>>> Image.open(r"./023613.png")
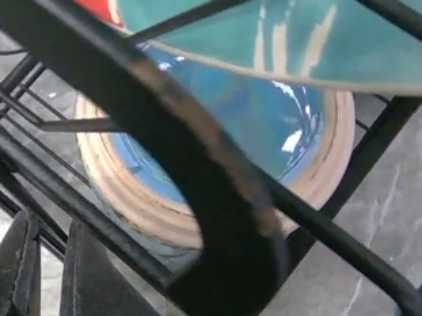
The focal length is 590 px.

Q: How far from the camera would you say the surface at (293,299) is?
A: 306 mm
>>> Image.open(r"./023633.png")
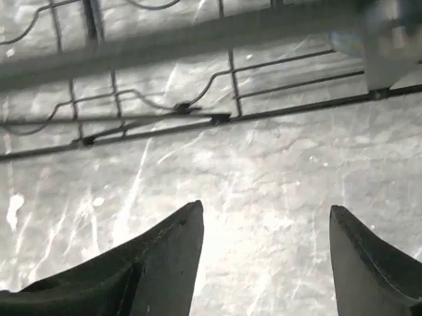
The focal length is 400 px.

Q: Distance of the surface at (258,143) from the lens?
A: 298 mm
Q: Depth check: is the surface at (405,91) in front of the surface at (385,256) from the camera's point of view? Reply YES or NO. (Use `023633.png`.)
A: NO
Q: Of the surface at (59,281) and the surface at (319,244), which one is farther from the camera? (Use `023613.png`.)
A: The surface at (319,244)
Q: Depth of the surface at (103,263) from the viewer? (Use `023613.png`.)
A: 105 mm
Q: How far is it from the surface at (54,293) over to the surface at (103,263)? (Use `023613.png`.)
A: 17 mm
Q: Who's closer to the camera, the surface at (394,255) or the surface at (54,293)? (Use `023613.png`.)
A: The surface at (54,293)
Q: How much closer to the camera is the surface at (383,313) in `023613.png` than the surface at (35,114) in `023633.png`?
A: 53 mm
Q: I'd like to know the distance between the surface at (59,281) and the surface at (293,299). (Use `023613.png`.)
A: 227 mm
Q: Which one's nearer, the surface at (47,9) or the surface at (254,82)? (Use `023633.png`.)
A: The surface at (254,82)
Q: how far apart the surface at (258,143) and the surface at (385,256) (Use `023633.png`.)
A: 214 mm
